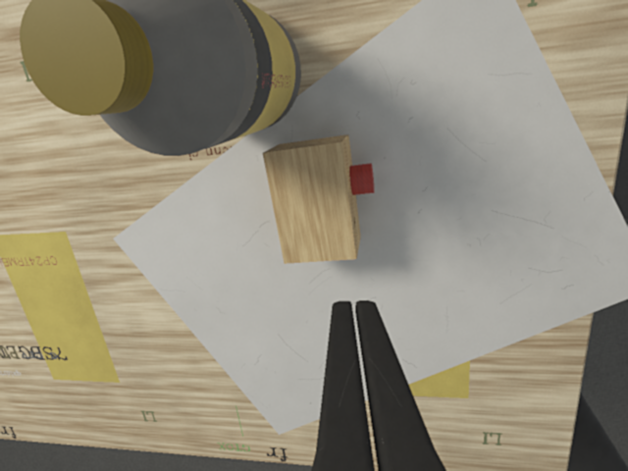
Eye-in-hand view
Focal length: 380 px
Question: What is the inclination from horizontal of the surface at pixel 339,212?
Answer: approximately 0 degrees

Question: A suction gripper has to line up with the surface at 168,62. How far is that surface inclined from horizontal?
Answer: approximately 53 degrees

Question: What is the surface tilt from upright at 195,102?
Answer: approximately 37 degrees

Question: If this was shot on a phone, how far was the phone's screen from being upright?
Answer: approximately 66 degrees

